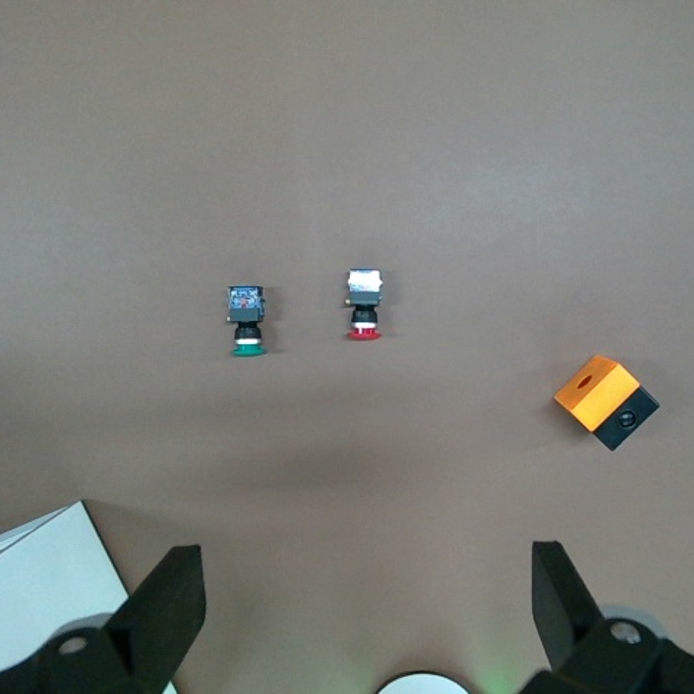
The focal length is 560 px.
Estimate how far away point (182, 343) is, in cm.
66.0
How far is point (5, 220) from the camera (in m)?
0.64
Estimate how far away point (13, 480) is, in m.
0.68
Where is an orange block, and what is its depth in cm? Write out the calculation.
Pixel: (599, 389)
Opposite edges: (574, 413), (622, 365)
Apparent size = sqrt((622 - 574)^2 + (413 - 365)^2) = 68 px
Actual size ≈ 7.1 cm
Distance from the camera = focal length * actual size / apparent size = 560 * 7.1 / 68 = 58.5 cm
